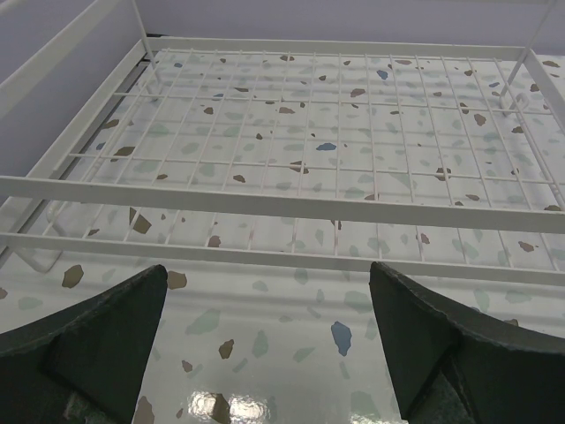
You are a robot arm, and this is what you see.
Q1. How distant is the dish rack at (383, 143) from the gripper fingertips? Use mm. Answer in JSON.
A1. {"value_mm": 235}

